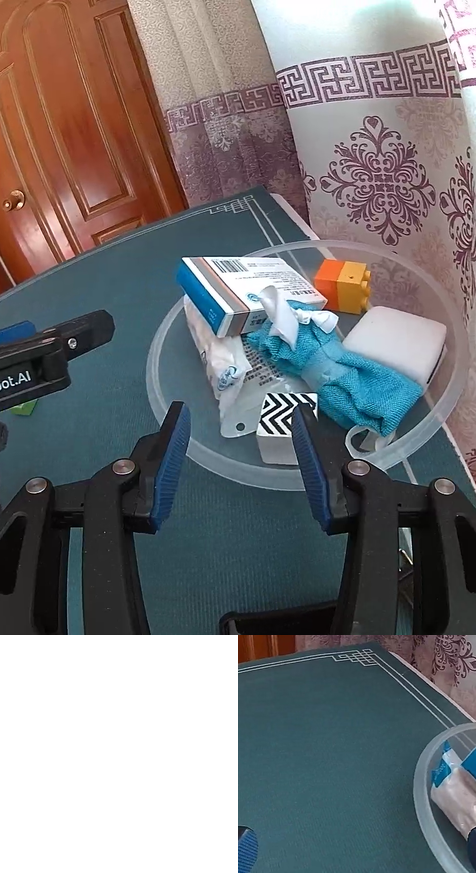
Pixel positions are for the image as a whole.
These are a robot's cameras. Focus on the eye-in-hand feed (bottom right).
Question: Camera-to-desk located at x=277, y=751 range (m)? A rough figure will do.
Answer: The camera is 0.27 metres from the desk located at x=277, y=751.

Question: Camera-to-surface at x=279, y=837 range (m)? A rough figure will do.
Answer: The camera is 0.20 metres from the surface at x=279, y=837.

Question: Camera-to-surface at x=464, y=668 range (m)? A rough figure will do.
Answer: The camera is 0.34 metres from the surface at x=464, y=668.

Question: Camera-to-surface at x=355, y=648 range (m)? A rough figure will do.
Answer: The camera is 0.50 metres from the surface at x=355, y=648.

